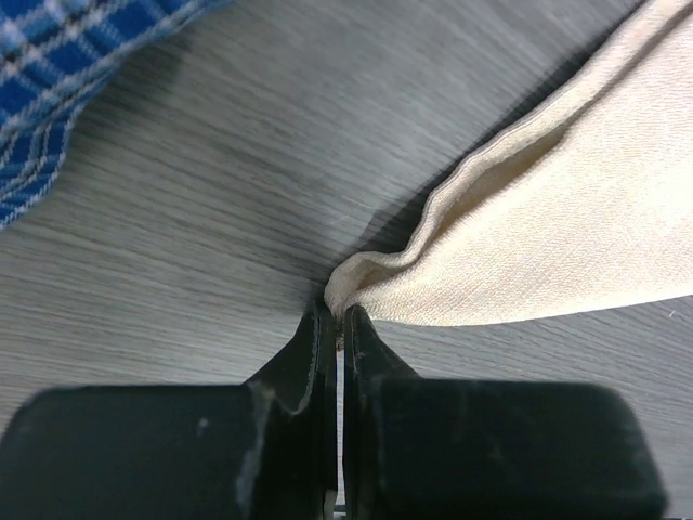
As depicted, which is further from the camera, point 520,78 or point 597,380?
point 597,380

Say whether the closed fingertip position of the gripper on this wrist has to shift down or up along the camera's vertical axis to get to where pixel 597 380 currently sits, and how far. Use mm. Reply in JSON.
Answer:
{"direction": "down", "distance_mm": 47}

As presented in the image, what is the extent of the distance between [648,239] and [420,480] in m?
0.185

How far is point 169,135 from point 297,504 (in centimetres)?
9.2

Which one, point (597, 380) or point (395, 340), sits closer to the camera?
point (395, 340)

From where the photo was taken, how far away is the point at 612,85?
0.133 m

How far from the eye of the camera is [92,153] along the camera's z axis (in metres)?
0.107

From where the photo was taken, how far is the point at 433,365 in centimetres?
18.7

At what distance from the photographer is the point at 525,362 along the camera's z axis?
0.670 ft

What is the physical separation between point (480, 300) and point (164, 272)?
0.370 ft

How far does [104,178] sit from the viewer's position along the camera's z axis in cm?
11.1

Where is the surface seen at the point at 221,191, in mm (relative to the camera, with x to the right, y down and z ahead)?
(-36, -20, 121)

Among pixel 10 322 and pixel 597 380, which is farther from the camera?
pixel 597 380

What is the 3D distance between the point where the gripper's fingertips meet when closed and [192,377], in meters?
0.059

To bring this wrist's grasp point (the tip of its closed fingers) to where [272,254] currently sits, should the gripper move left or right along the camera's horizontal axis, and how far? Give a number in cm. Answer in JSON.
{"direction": "left", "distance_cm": 2.1}

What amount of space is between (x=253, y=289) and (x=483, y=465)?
4.68 inches

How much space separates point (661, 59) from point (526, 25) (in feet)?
0.164

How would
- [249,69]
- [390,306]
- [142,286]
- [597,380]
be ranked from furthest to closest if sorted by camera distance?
1. [597,380]
2. [390,306]
3. [142,286]
4. [249,69]

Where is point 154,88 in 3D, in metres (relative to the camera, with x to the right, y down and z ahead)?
(-0.047, -0.042, 0.103)

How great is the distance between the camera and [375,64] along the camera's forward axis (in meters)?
0.113

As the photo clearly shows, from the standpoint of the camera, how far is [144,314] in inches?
5.35

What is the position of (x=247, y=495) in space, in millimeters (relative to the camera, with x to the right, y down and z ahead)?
(-7, 17, 31)

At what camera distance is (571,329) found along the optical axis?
199 millimetres

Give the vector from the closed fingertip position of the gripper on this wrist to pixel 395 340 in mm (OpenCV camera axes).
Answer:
(23, 14, 23)

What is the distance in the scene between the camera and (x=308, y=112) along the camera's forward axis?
0.378 feet

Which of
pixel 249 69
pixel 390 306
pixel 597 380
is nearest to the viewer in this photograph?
pixel 249 69
